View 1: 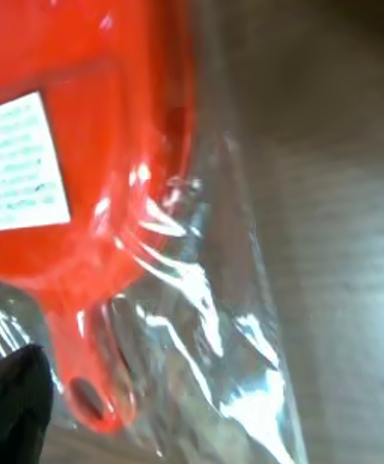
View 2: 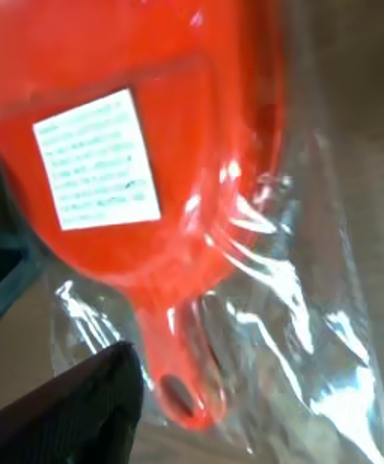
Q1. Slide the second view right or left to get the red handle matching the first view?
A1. left

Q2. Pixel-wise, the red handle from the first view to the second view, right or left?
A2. right

